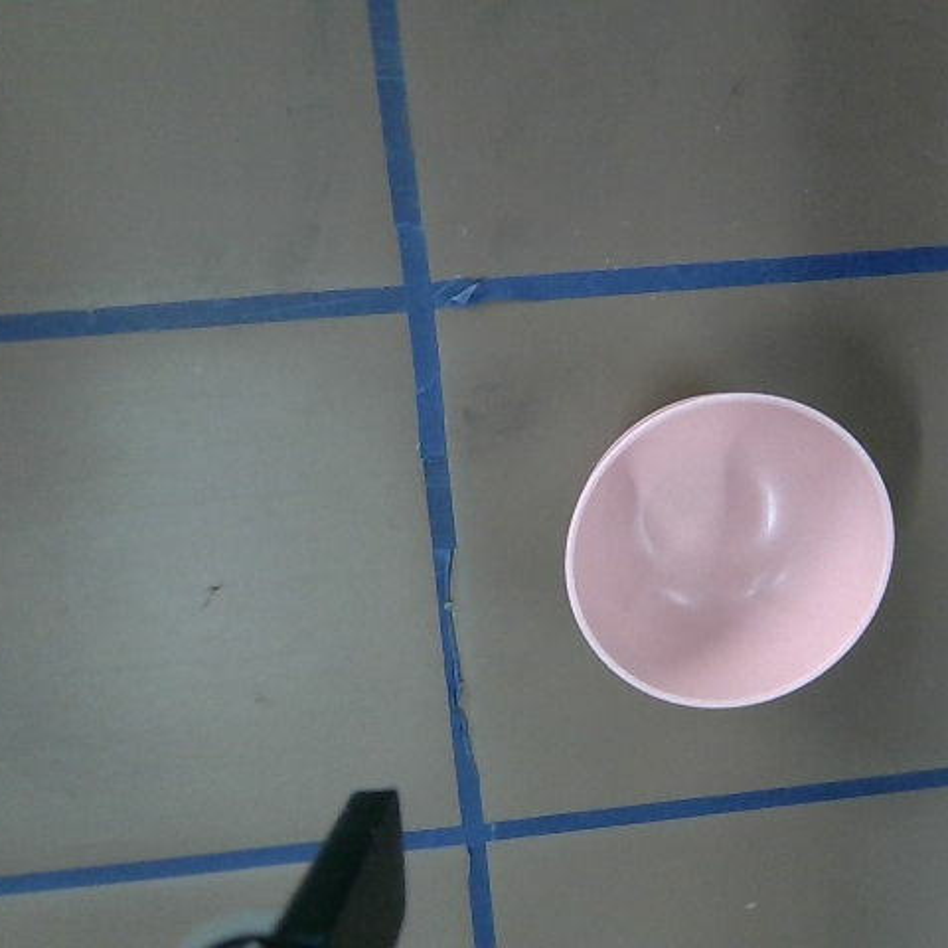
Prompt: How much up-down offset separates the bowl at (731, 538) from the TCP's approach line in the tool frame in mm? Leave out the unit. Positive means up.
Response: 10

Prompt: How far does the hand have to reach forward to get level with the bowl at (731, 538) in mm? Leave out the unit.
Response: 219

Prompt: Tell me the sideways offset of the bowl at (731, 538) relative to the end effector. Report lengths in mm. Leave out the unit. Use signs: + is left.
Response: -38

